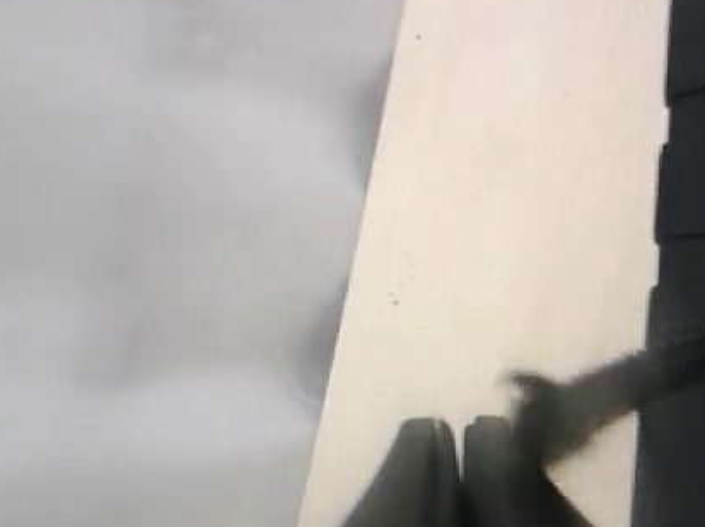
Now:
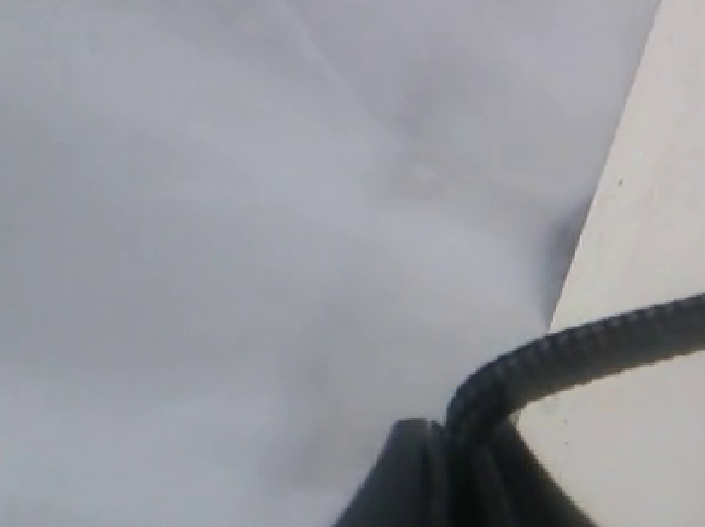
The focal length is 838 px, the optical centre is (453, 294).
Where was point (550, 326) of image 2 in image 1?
[364, 194]
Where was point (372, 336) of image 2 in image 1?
[173, 222]
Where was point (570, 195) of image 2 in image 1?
[369, 55]
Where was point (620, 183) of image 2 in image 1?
[417, 37]
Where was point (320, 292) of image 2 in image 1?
[103, 179]
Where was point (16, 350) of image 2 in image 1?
out of view
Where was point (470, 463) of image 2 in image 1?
on the gripper
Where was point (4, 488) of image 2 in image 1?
out of view
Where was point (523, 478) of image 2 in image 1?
on the gripper
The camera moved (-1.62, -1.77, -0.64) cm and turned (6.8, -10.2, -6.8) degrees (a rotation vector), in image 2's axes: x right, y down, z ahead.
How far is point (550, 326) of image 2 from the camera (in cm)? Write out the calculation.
Match in image 1: (364, 194)
Lens distortion: small
With the camera's turn undone = (364, 194) rotated by (-6.8, 10.2, 6.8) degrees = (520, 293)
Shift in y = 293 - 326 = -33 px
Pixels from centre = 293 - 294 = -1 px
Depth = (focal length * move down - pixels from centre * move ahead) / shift = (838 * (-1.77) - (-1) * (-0.64)) / (-33) = (-1483.26 - 0.64) / (-33) = -1483.9 / (-33) = 45.0 cm
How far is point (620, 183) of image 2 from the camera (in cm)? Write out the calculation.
Match in image 1: (417, 37)
Lens distortion: small
With the camera's turn undone = (417, 37) rotated by (-6.8, 10.2, 6.8) degrees = (590, 147)
Shift in y = 147 - 183 = -36 px
Pixels from centre = 147 - 294 = -147 px
Depth = (focal length * move down - pixels from centre * move ahead) / shift = (838 * (-1.77) - (-147) * (-0.64)) / (-36) = (-1483.26 - 94.08) / (-36) = -1577.34 / (-36) = 43.8 cm
